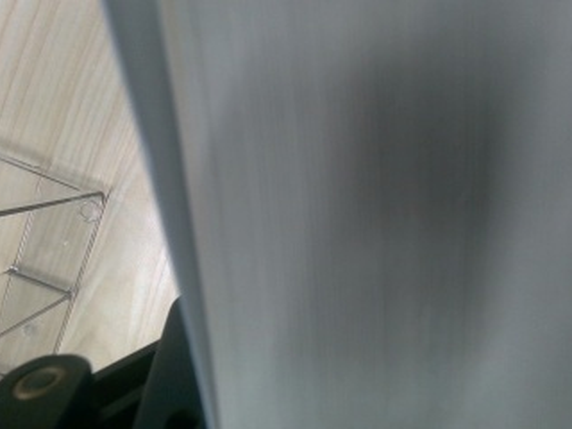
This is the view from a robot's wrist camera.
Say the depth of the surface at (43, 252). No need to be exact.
285 mm

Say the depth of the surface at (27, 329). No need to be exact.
295 mm

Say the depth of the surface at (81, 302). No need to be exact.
290 mm

